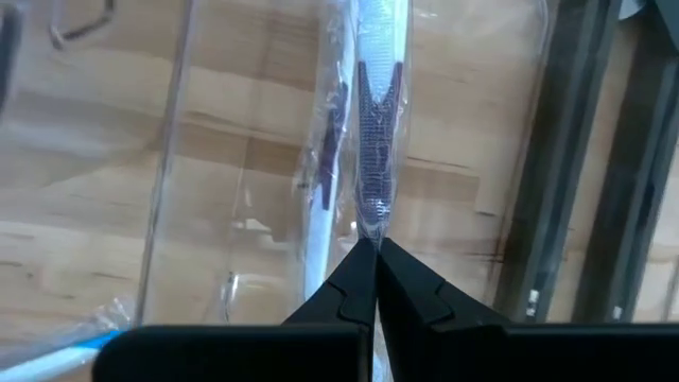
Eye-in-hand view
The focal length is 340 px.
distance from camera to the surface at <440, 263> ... 7.6 inches
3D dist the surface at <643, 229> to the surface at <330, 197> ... 7.1 inches
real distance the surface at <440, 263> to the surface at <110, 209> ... 6.8 inches
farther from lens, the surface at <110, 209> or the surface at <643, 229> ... The surface at <643, 229>
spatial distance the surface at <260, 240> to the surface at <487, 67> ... 6.0 inches
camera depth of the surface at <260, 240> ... 7.0 inches
